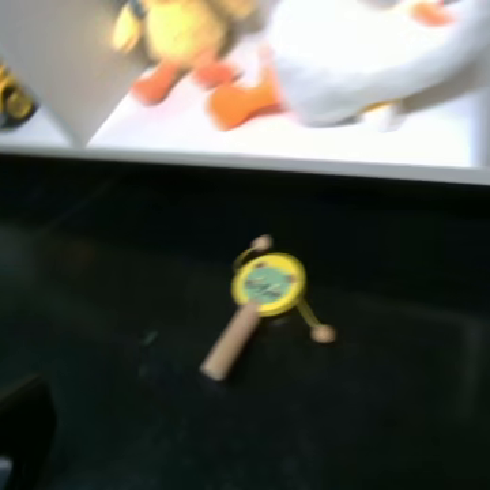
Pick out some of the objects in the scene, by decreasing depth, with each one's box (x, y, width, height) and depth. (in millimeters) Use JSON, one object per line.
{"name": "yellow plush duck", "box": [113, 0, 143, 105], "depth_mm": 353}
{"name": "yellow rattle drum", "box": [201, 235, 134, 146], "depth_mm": 332}
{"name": "white shelf", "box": [88, 35, 397, 142], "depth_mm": 254}

